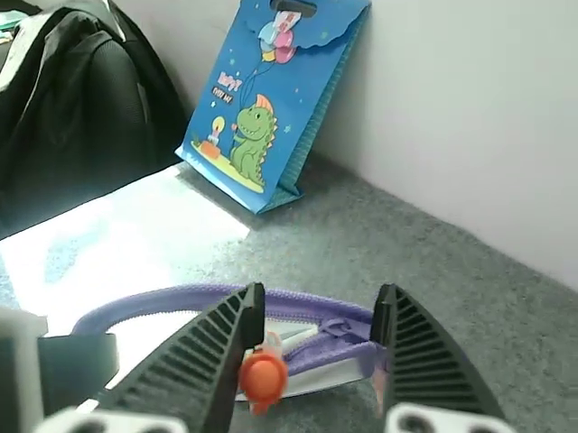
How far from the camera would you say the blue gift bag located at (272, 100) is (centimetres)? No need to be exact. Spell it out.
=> fifty centimetres
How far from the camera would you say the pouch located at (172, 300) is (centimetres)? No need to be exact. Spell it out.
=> sixteen centimetres
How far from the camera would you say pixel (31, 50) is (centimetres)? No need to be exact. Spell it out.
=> seventy-one centimetres
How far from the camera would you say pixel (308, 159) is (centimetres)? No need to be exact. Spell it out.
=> sixty centimetres
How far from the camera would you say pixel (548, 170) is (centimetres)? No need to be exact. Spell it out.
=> thirty-eight centimetres
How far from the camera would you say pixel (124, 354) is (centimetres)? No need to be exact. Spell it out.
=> thirty-seven centimetres
